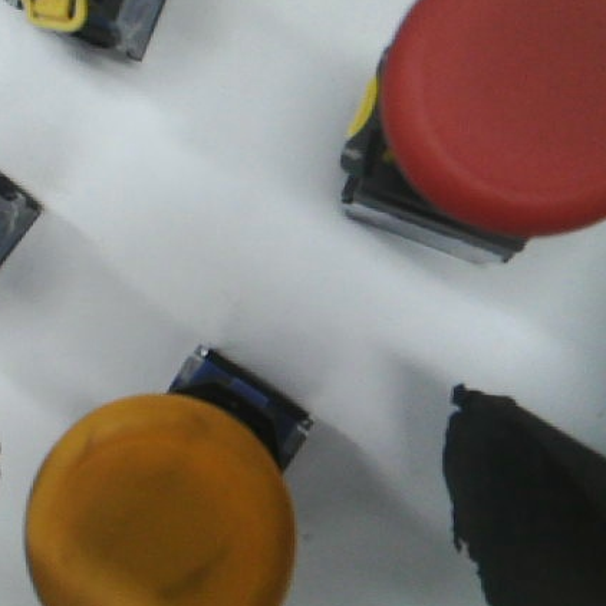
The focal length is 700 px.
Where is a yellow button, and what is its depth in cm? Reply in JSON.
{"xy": [161, 530], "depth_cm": 9.5}
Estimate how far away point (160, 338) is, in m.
0.17
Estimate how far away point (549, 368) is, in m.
0.16
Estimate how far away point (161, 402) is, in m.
0.10
